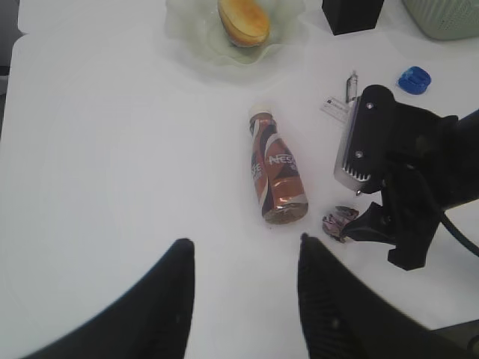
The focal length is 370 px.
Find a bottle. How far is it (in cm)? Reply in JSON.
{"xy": [281, 197], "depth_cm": 42.1}
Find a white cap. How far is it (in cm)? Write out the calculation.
Position in the image: (262, 108)
Edge pixels: (249, 112), (270, 107)
Size in the image = √((270 - 249)² + (112 - 107)²) = 22 px
Actual size ≈ 3.1 cm
Depth = focal length × actual size / size in the image = 370 × 3.1 / 22 = 52.1 cm
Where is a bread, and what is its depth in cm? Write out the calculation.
Position in the image: (245, 22)
Edge pixels: (223, 23), (269, 23)
Size in the image = 269 - 223 = 46 px
Actual size ≈ 7.4 cm
Depth = focal length × actual size / size in the image = 370 × 7.4 / 46 = 59.5 cm
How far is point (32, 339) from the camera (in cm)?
41.5
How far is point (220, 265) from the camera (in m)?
0.45
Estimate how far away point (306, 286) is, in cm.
10.6
